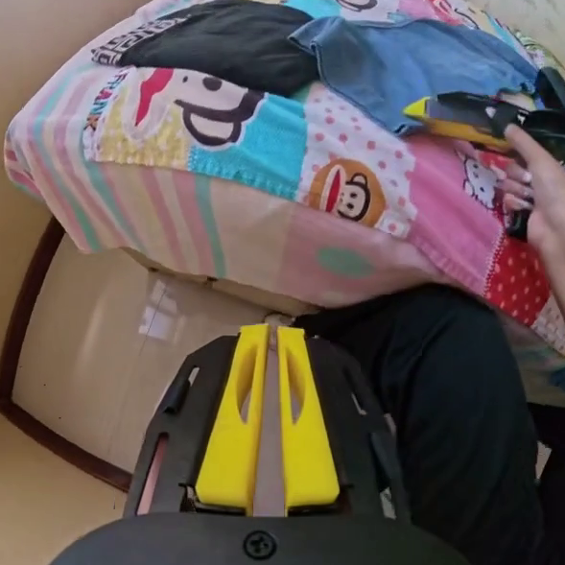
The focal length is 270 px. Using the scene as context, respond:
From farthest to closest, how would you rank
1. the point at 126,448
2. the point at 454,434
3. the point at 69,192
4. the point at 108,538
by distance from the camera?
the point at 126,448
the point at 69,192
the point at 454,434
the point at 108,538

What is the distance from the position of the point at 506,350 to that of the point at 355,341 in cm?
20.3

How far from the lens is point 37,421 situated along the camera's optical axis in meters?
0.694

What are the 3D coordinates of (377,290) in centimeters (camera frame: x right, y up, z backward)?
(12.5, -0.7, -34.7)

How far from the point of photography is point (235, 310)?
83.0 cm

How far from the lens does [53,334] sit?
790 mm

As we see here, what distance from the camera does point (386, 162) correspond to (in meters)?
0.253

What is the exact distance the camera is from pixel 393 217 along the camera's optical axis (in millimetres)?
252

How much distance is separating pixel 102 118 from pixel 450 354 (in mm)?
462

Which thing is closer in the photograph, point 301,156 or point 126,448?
point 301,156

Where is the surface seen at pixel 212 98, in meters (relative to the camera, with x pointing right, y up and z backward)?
(-0.069, 0.196, -0.249)

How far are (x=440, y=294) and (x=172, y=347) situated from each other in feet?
2.507

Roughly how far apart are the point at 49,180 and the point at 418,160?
0.489 meters

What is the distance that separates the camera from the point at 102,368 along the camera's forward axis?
2.521ft

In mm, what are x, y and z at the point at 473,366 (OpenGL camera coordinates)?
(201, -78, -233)

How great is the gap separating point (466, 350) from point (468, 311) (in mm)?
45

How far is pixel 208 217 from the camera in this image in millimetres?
314

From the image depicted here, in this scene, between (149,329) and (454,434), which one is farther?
(149,329)

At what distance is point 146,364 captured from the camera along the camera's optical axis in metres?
0.779

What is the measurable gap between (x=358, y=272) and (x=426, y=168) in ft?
0.472

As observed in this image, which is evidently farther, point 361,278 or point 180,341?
point 180,341

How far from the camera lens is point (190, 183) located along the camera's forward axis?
269mm

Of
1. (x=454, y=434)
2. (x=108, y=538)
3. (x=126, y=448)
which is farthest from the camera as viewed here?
(x=126, y=448)
